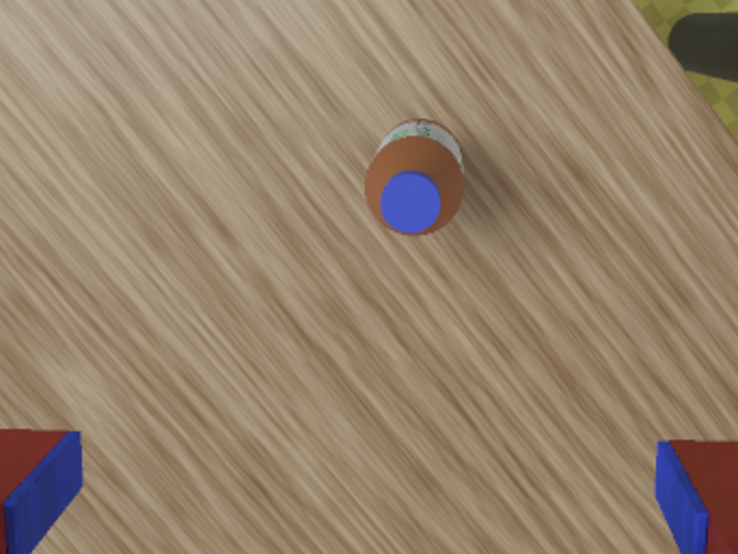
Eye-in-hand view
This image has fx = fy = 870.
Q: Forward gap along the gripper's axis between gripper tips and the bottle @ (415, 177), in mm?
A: 279 mm.
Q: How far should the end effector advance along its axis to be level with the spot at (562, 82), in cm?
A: 41.1 cm.
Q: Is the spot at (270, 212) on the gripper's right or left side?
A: Left.
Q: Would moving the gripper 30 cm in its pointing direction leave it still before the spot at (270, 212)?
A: Yes.
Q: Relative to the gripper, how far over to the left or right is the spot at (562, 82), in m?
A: 0.090 m to the right.
